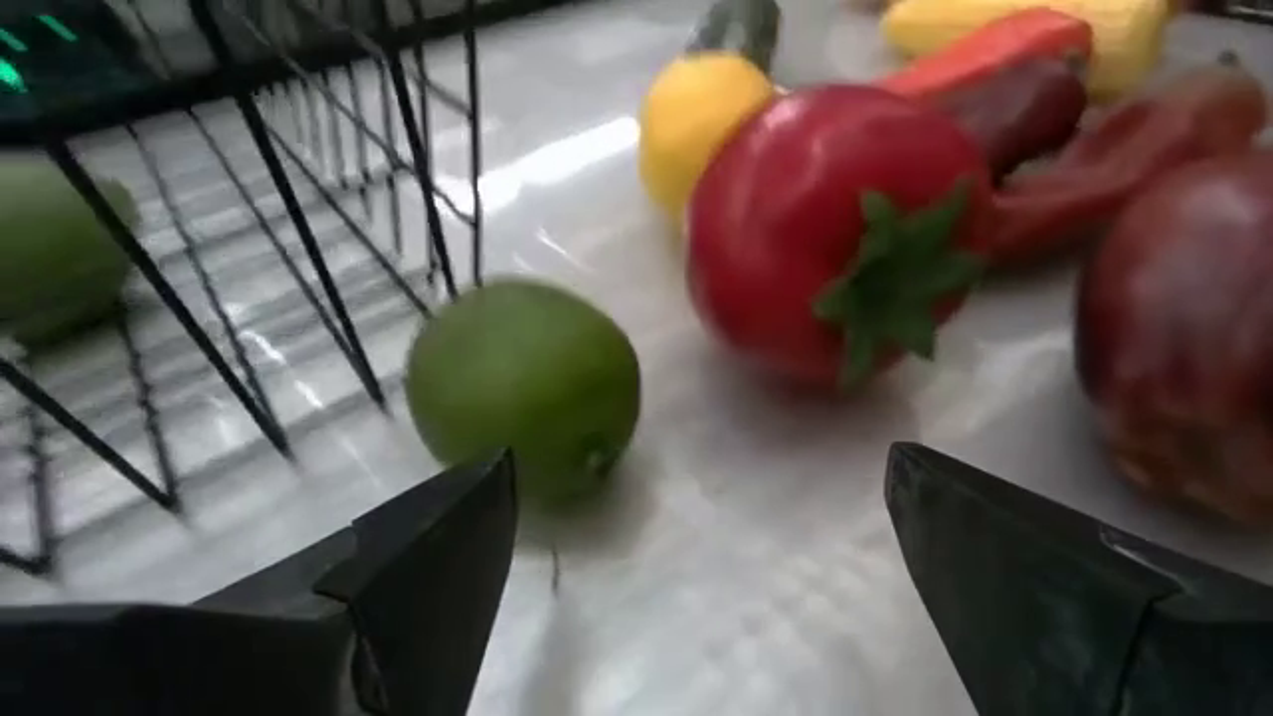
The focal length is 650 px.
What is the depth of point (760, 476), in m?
0.15
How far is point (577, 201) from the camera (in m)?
0.25
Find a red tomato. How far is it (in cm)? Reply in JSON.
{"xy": [836, 227], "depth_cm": 13.1}
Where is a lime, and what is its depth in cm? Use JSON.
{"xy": [522, 384], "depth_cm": 12.2}
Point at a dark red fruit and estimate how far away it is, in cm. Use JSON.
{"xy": [1184, 317], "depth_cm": 11.5}
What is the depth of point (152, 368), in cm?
18.6
